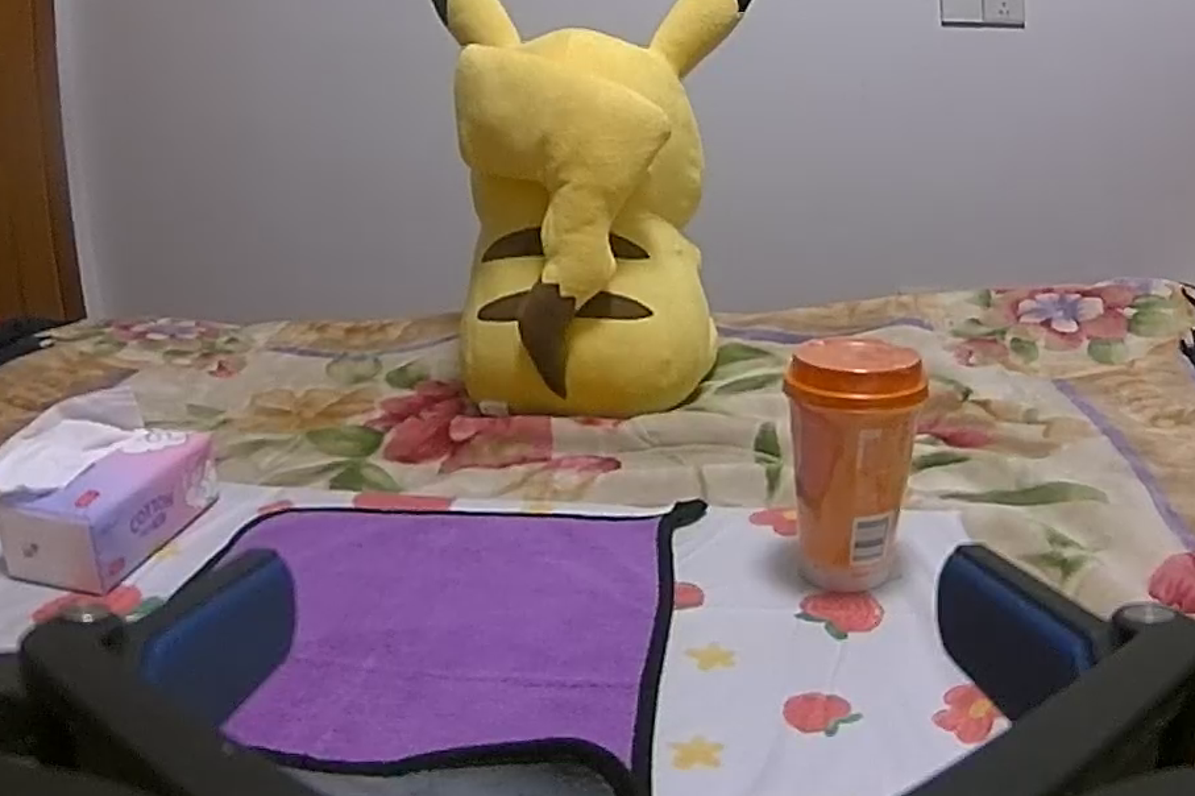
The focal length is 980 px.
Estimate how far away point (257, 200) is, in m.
1.973
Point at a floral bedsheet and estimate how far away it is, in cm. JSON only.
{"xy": [1074, 440], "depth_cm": 77.6}
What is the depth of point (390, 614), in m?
0.527
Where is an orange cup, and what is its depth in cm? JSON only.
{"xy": [854, 393], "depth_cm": 51.3}
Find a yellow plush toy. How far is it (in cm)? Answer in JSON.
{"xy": [576, 131], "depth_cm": 82.7}
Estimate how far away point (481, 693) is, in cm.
45.3
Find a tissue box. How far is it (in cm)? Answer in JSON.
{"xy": [86, 535], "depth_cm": 52.7}
